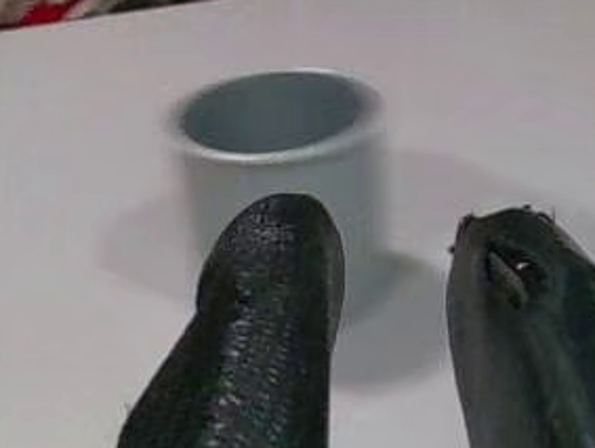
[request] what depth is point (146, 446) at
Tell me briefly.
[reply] Its depth is about 2.5 inches.
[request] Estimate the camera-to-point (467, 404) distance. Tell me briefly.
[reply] Somewhere near 3.6 inches.
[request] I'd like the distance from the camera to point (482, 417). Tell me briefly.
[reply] Approximately 3.2 inches.
